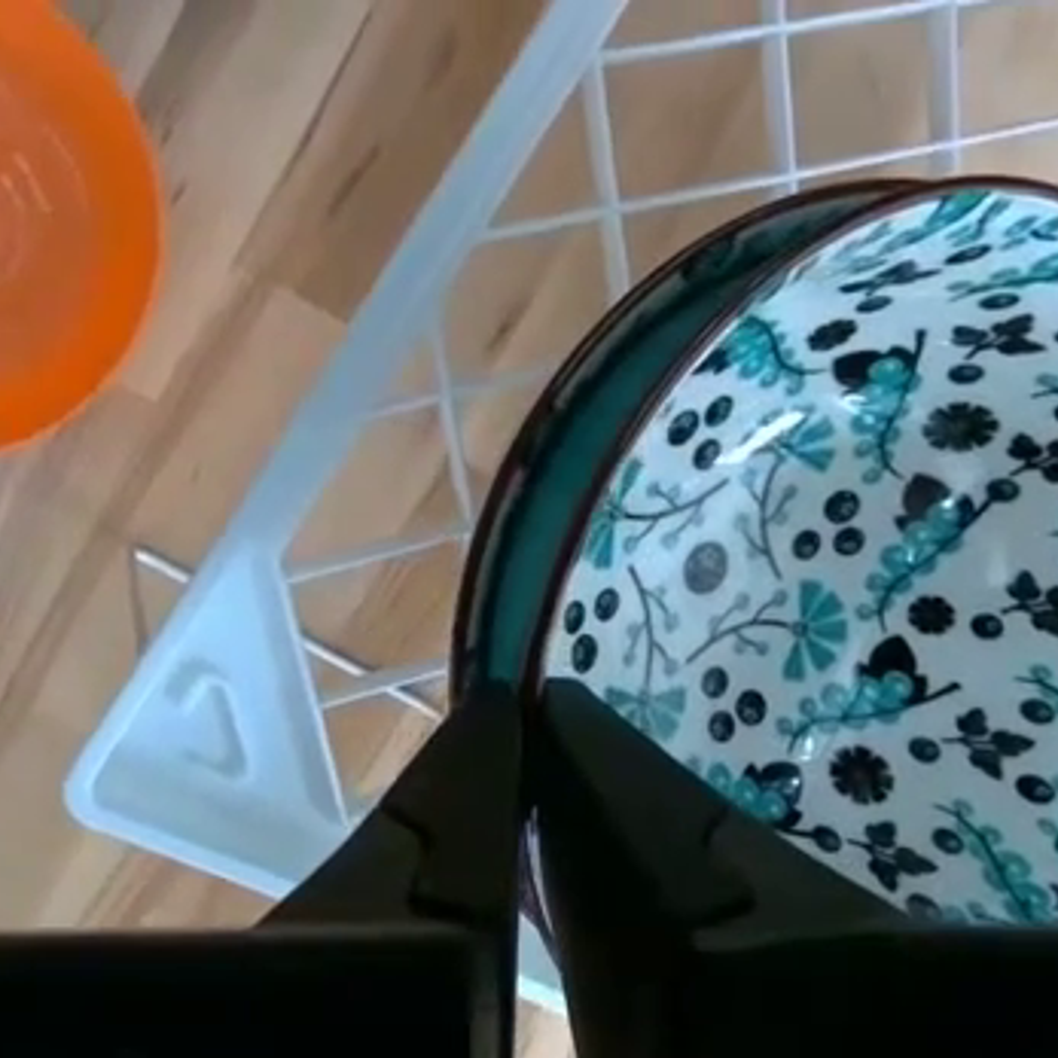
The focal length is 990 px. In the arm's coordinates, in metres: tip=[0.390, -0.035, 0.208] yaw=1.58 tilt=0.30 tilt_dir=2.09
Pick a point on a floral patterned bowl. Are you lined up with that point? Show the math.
Floral patterned bowl: at (879, 580)
Where the gripper would land: (288, 466)
Error right in the image ~ 0.080 m
Error up in the image ~ 0.000 m
Image right, in the arm's axes = (cos(yaw), sin(yaw)) = (cos(1.58), sin(1.58)) = (-0.009, 1.000)
Image up, in the arm's axes = (-sin(yaw), cos(yaw)) = (-1.000, -0.009)
Move = error right * image right + error up * image up = 0.080 * (-0.009, 1.000) + 0.000 * (-1.000, -0.009) = (-0.001, 0.080) m
Goal = tip + move = (0.390, -0.035) + (-0.001, 0.080) = (0.389, 0.045) m
Distance to move = sqrt((-0.001)**2 + 0.080**2) = 0.080 m
Lined up (within 0.02 m)? 0.080 >= 0.02, so no
